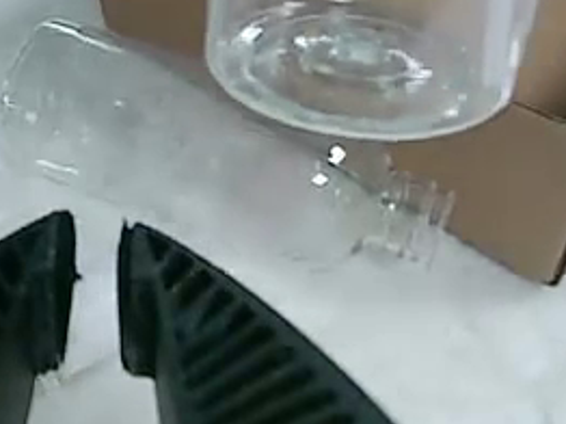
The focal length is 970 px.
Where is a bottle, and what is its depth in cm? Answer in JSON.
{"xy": [100, 115], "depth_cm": 30.2}
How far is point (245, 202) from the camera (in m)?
0.275
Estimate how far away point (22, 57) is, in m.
0.323
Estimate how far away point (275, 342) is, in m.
0.109
